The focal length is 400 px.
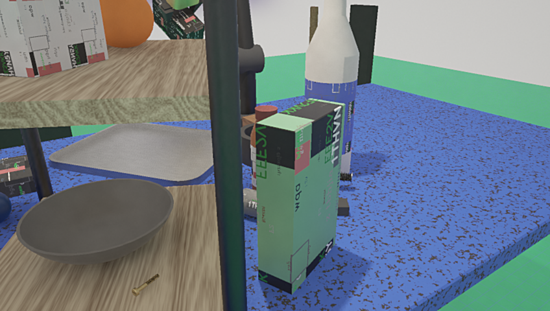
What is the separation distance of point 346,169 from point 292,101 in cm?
44.0

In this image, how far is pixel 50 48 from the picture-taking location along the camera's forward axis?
28.9cm

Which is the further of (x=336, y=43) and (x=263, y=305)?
(x=336, y=43)

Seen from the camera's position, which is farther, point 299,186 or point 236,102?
point 299,186

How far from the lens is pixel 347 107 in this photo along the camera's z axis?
0.570 m

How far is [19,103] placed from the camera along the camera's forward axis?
0.225 meters

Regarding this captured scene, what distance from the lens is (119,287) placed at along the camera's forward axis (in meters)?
0.370

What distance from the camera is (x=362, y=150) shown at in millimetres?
718

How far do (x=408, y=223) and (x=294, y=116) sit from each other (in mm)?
242

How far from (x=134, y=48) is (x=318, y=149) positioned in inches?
8.69

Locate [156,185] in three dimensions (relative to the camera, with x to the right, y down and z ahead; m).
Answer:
(-0.142, 0.036, 0.476)

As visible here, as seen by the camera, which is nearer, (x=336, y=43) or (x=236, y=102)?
(x=236, y=102)

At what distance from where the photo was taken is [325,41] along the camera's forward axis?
0.538m

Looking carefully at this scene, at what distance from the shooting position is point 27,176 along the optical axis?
1.838 feet

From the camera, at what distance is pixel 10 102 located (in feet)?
0.735

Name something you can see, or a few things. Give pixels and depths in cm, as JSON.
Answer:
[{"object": "tray", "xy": [142, 154], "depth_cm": 69.2}, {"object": "box", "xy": [297, 190], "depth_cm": 34.2}, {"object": "bolt", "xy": [144, 285], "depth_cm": 36.5}, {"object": "bowl", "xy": [95, 220], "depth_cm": 46.7}]

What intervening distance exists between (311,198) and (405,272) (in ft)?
0.449

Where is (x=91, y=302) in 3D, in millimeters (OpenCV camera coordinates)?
(-163, 131, 353)
